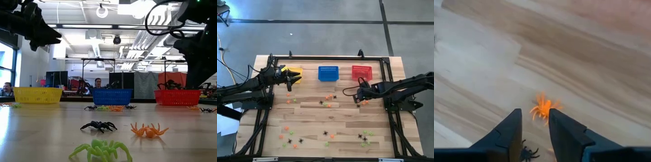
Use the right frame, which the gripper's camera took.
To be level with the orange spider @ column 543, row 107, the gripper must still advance 0.057 m.
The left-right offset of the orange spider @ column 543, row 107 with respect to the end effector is 0.012 m to the right.
